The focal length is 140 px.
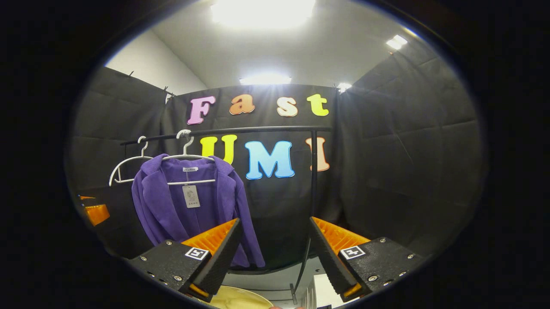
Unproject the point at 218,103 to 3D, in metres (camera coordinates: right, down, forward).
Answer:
(-0.536, -0.573, 1.107)

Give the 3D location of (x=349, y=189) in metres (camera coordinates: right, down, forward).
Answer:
(0.567, 0.280, 0.939)

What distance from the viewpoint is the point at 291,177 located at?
3.335 feet

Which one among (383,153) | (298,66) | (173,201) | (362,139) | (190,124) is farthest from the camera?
(298,66)

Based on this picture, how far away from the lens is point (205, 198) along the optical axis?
1.414 feet

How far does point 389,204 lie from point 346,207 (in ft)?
1.44

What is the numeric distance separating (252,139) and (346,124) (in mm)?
806

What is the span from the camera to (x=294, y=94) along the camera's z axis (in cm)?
116.5

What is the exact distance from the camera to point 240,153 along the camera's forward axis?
1025mm

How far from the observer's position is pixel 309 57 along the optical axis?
1.80m

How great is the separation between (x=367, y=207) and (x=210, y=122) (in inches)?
56.20

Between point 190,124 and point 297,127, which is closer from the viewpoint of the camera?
point 297,127

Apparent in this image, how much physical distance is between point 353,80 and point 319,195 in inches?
118.41

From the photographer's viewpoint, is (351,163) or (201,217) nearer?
(201,217)

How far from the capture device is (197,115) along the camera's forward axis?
1.08 meters

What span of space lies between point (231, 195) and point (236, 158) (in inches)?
24.46

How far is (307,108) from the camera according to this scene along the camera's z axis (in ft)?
3.74

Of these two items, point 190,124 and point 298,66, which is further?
point 298,66

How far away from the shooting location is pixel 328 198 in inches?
41.54

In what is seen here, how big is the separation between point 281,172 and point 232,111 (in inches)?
28.57

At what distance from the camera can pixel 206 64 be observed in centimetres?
173.4

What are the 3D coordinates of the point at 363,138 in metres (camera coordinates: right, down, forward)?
(0.622, -0.157, 0.842)

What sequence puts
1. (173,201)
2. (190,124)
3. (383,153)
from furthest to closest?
1. (190,124)
2. (383,153)
3. (173,201)
